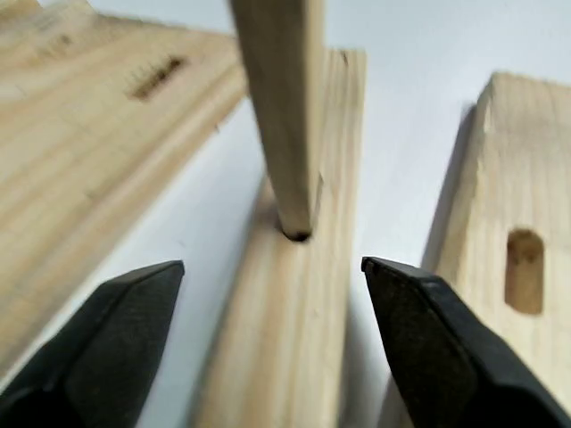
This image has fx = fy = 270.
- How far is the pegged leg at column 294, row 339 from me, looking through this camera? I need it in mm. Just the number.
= 86
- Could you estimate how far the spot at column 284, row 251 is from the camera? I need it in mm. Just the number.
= 100
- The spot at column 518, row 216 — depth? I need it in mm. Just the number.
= 108
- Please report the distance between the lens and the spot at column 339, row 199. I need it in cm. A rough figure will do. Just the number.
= 11
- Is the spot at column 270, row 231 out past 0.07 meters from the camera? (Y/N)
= Y
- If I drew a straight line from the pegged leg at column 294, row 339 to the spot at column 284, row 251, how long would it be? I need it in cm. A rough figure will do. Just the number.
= 3
